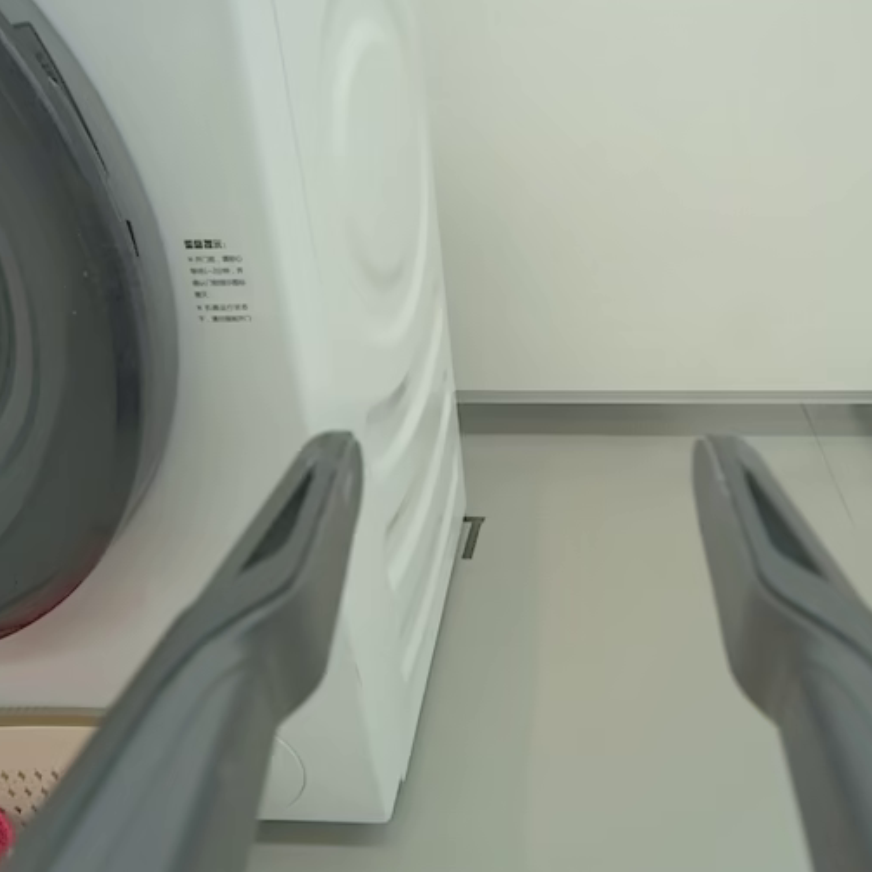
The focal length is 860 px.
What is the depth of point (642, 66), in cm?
78.7
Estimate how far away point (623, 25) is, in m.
0.777
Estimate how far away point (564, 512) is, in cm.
94.3
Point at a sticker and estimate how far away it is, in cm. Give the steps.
Position in the image: (212, 262)
Edges: (211, 238), (222, 323)
Apparent span = √((222 − 211)² + (323 − 238)²) = 86 px
Actual span ≈ 4.1 cm
Depth = focal length × actual span ÷ apparent span = 860 × 4.1 ÷ 86 = 41.0 cm
